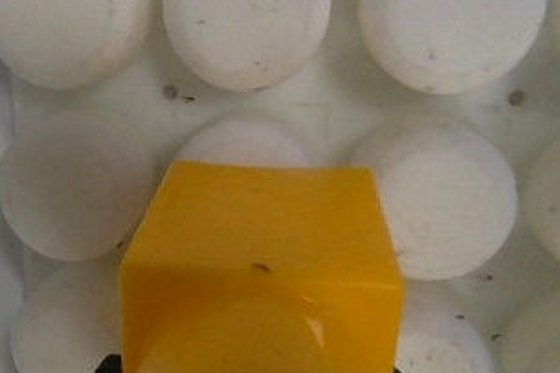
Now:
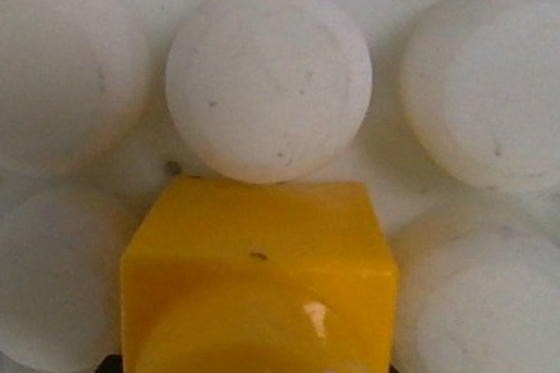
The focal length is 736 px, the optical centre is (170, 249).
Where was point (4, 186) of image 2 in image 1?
[27, 105]
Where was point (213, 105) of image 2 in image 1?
[202, 21]
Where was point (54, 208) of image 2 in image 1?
[71, 116]
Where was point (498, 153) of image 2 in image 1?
[432, 58]
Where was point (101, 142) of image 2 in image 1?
[111, 57]
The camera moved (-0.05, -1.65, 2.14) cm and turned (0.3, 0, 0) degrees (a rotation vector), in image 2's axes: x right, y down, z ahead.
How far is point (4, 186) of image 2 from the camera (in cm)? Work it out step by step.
Same point in image 1: (27, 105)
Lens distortion: small
With the camera's turn undone = (27, 105) rotated by (-0.3, 0, 0) degrees = (27, 109)
Shift in y = 109 - 186 = -77 px
Pixels from centre = 109 - 249 = -140 px
Depth = (focal length * move down - pixels from centre * move ahead) / shift = (736 * (-1.65) - (-140) * 2.14) / (-77) = (-1214.4 - (-299.6)) / (-77) = -914.8 / (-77) = 11.9 cm
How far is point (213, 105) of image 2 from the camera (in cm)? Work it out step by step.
Same point in image 1: (202, 21)
Lens distortion: small
With the camera's turn undone = (202, 21) rotated by (-0.3, 0, 0) degrees = (202, 25)
Shift in y = 25 - 105 = -80 px
Pixels from centre = 25 - 249 = -224 px
Depth = (focal length * move down - pixels from centre * move ahead) / shift = (736 * (-1.65) - (-224) * 2.14) / (-80) = (-1214.4 - (-479.36)) / (-80) = -735.04 / (-80) = 9.2 cm
